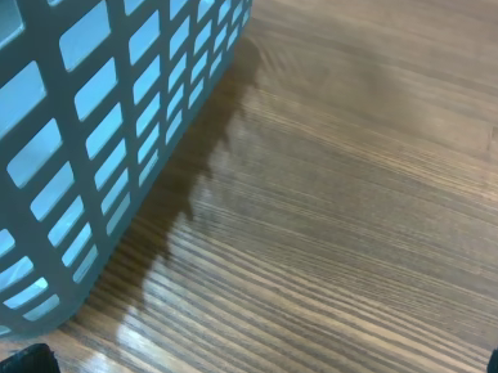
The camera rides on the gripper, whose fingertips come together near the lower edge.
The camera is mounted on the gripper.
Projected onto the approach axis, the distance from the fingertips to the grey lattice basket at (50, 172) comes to 2.8in.
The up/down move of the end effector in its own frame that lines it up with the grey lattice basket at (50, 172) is 0.8in up.
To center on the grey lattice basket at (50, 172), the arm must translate left.
